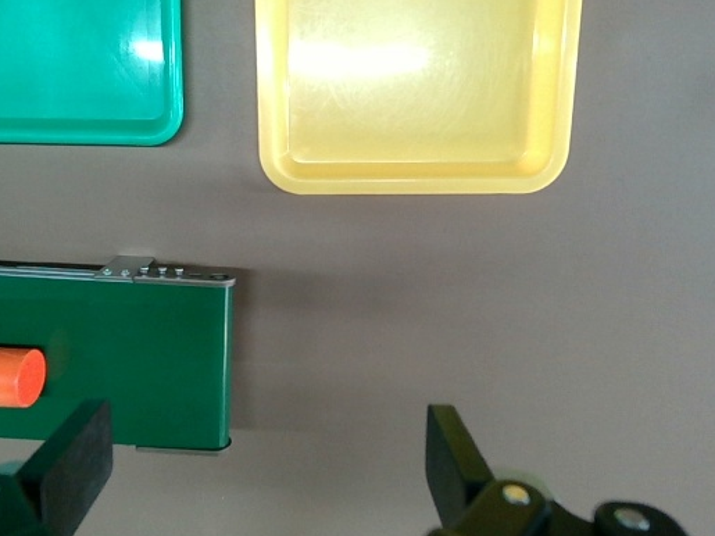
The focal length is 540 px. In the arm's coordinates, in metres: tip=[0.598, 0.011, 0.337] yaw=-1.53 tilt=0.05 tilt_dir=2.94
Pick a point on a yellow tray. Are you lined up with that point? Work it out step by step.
Yellow tray: at (417, 40)
Where the gripper would land: (298, 225)
Offset right in the picture ≈ 0.106 m
Offset up in the picture ≈ 0.163 m
Picture right, in the arm's axes = (cos(yaw), sin(yaw)) = (cos(-1.53), sin(-1.53)) = (0.041, -0.999)
Picture up, in the arm's axes = (-sin(yaw), cos(yaw)) = (0.999, 0.041)
Move = offset right · picture right + offset up · picture up = 0.106 · (0.041, -0.999) + 0.163 · (0.999, 0.041) = (0.167, -0.099) m
New position = tip + move = (0.598, 0.011) + (0.167, -0.099) = (0.765, -0.088) m
Length of the move = √(0.167² + (-0.099)²) = 0.194 m
Lined up (within 0.02 m)? 0.194 ≥ 0.02, so no
